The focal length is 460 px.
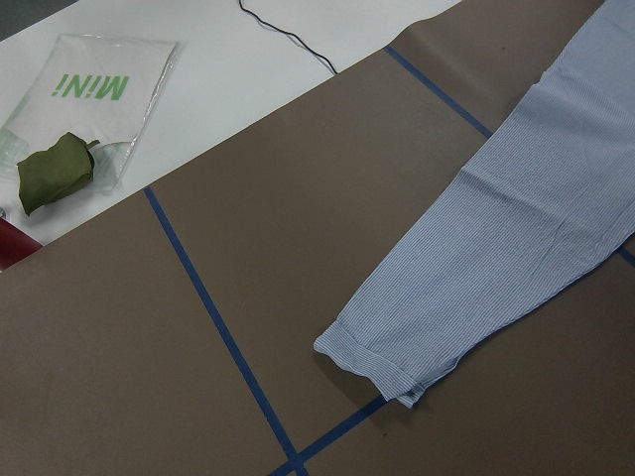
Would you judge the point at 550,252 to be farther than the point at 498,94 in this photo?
No

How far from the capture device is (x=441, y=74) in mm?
640

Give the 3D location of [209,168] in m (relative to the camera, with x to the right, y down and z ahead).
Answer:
(-0.147, -0.099, 0.626)

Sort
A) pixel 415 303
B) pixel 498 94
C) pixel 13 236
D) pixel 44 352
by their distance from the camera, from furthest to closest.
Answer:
pixel 13 236 > pixel 498 94 > pixel 44 352 > pixel 415 303

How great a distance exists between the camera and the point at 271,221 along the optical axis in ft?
1.88

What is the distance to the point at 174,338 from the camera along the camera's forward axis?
520 mm

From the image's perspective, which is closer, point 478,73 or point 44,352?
point 44,352

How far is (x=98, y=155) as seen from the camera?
810mm

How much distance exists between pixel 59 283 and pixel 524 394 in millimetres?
547

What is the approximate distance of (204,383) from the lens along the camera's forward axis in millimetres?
491

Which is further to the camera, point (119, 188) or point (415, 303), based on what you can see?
point (119, 188)

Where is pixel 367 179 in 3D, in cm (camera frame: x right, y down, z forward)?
(6.2, -7.6, 58.0)

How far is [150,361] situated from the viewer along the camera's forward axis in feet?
1.68

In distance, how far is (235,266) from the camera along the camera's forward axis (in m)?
0.55

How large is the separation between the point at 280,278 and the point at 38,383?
0.30m

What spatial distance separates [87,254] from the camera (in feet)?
1.94

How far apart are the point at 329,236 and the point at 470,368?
0.21m

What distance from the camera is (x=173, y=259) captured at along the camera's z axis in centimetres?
56.8

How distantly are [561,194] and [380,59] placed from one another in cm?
31.7

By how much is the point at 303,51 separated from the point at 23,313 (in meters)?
0.63

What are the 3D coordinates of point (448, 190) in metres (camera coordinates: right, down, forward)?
(0.157, -0.060, 0.555)

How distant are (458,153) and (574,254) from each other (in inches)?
7.05

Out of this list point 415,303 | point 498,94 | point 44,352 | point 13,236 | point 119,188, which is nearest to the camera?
point 415,303
